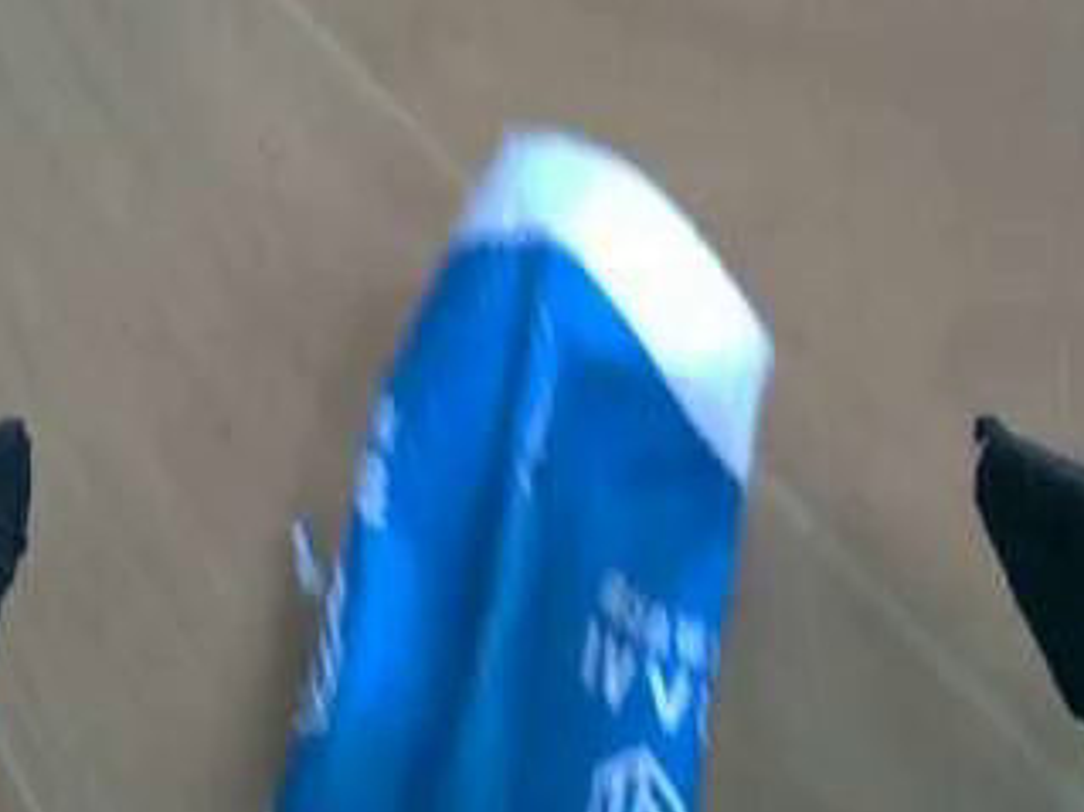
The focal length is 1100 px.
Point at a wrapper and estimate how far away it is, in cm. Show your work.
Position in the image: (531, 704)
Edges: (318, 635), (712, 691)
Size in the image = sqrt((712 - 318)**2 + (691 - 635)**2) = 398 px
Actual size ~ 6.8 cm
Distance from the camera = focal length * actual size / size in the image = 1100 * 6.8 / 398 = 18.8 cm
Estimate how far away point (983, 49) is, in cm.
22.1
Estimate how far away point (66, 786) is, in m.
0.25
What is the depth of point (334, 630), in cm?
19.6
